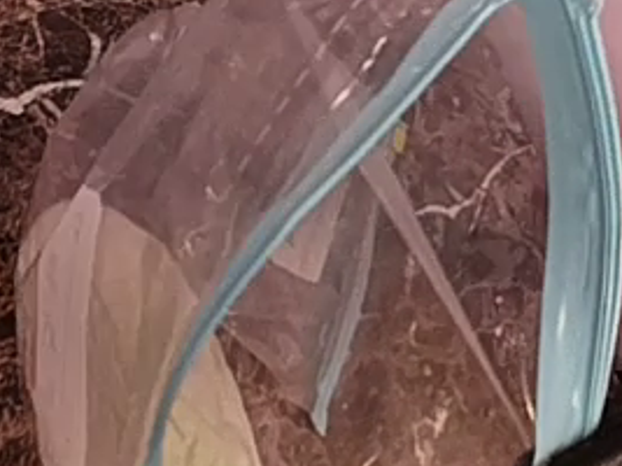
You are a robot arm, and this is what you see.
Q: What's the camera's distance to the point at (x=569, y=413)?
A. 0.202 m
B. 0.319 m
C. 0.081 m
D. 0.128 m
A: D. 0.128 m
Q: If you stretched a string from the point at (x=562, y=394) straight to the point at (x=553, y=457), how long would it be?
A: 0.011 m.
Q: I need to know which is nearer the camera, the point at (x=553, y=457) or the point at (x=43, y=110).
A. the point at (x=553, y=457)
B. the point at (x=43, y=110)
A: A. the point at (x=553, y=457)
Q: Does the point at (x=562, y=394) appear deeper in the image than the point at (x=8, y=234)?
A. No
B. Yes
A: A. No
